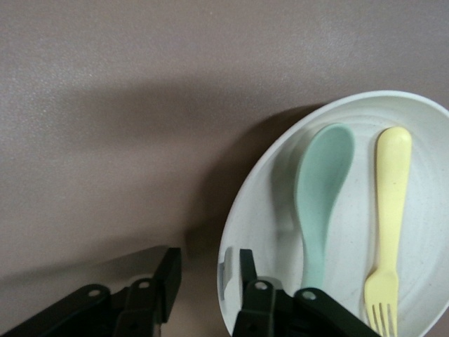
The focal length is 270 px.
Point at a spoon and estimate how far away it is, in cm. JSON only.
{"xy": [320, 189], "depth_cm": 16.5}
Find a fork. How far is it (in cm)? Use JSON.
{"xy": [390, 203], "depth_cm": 18.9}
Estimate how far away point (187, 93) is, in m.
0.143
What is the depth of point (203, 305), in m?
0.172
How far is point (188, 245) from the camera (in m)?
0.161
